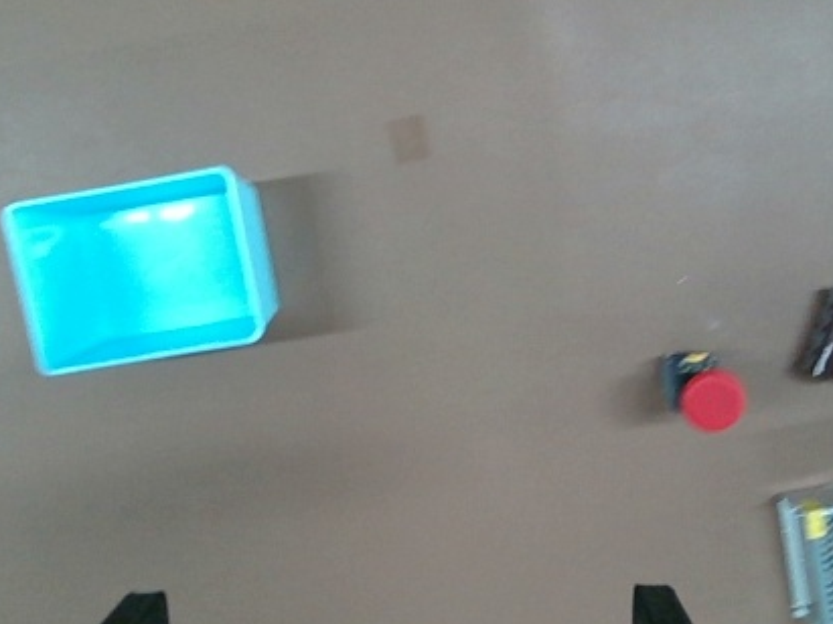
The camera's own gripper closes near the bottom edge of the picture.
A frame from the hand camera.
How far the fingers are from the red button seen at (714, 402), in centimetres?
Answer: 35.1
